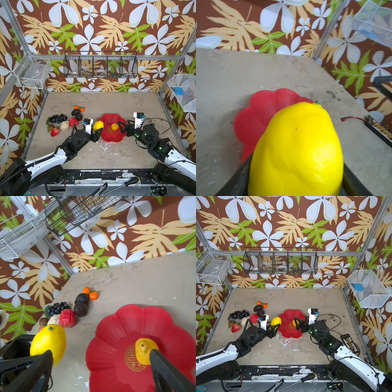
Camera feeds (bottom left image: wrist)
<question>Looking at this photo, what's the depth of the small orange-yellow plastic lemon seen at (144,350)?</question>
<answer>About 24.1cm.</answer>
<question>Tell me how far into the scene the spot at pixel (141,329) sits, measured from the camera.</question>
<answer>About 32.4cm.</answer>
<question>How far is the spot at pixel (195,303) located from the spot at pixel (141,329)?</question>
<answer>About 16.2cm.</answer>
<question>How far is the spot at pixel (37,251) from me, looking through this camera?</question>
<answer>About 73.5cm.</answer>
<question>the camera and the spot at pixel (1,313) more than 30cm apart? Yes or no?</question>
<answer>No.</answer>
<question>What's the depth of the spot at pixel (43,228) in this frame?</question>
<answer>About 60.2cm.</answer>
